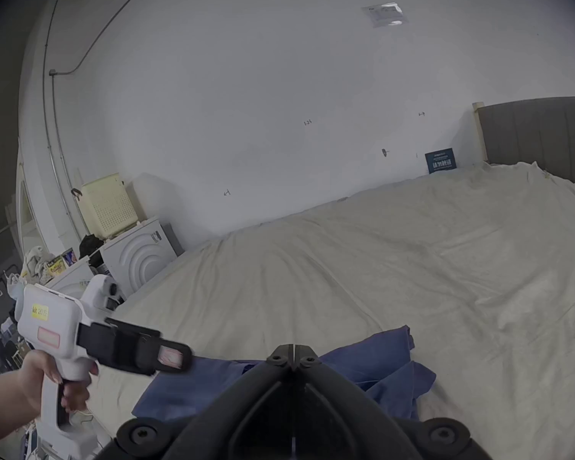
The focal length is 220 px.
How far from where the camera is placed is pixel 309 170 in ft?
3.912

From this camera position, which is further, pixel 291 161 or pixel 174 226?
pixel 174 226

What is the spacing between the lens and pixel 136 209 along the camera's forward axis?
1.660m

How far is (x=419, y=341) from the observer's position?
22.9 cm

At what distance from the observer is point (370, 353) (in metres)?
0.208

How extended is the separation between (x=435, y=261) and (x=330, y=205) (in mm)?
740

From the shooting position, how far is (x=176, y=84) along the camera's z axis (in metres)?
1.158

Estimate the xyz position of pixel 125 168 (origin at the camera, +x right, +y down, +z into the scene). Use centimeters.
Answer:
(-142.4, -57.7, 153.3)

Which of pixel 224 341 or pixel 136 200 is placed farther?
pixel 136 200

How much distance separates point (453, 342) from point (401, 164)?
3.472ft

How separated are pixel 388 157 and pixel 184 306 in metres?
1.157

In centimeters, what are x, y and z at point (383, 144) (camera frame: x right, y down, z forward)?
(50.2, -46.6, 103.4)

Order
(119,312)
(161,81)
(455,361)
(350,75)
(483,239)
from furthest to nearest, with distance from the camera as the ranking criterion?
(161,81)
(350,75)
(119,312)
(483,239)
(455,361)

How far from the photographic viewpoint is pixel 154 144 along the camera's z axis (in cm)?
137.5

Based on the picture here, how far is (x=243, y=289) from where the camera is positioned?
555 mm

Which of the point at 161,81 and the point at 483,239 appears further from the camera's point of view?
the point at 161,81

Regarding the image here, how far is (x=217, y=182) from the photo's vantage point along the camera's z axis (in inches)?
53.59

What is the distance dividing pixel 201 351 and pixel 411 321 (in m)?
0.393

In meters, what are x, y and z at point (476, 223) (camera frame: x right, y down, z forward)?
(0.451, -0.029, 0.391)

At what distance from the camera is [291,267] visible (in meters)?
0.570

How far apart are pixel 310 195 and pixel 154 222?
113.4cm

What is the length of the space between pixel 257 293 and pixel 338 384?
463mm

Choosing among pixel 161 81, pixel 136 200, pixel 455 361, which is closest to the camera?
pixel 455 361
